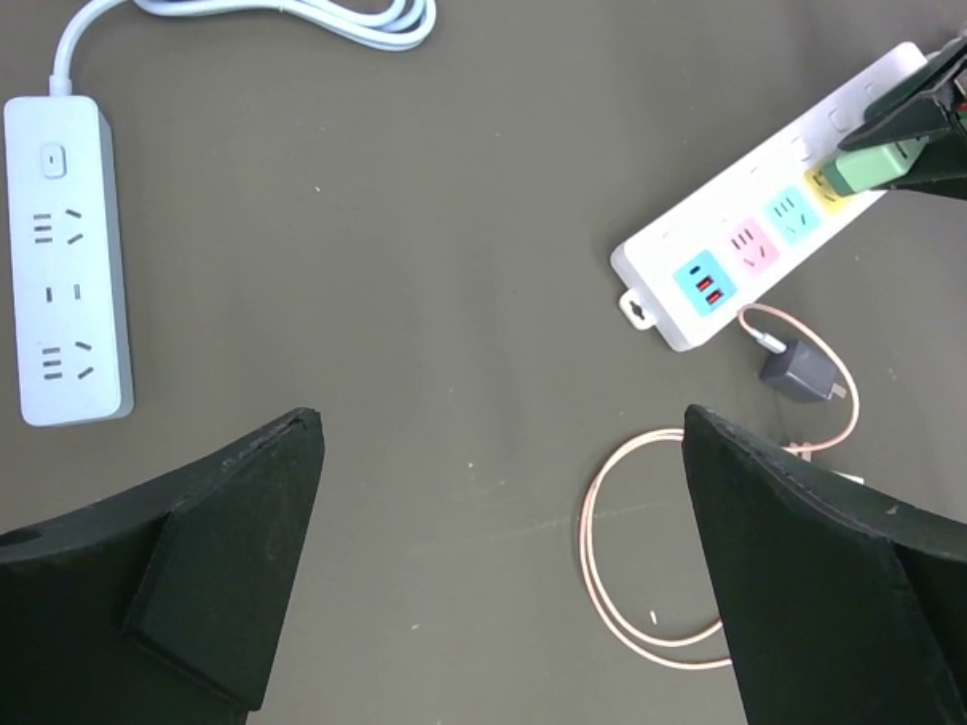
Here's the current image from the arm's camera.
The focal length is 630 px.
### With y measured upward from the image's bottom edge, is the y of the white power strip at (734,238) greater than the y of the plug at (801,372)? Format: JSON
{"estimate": "yes"}

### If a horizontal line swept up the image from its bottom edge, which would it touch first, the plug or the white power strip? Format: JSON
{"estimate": "the plug"}

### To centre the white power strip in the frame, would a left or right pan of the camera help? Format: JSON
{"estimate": "right"}

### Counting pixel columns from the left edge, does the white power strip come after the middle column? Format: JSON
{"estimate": "yes"}

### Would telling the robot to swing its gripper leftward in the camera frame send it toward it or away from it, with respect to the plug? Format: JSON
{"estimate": "away from it"}

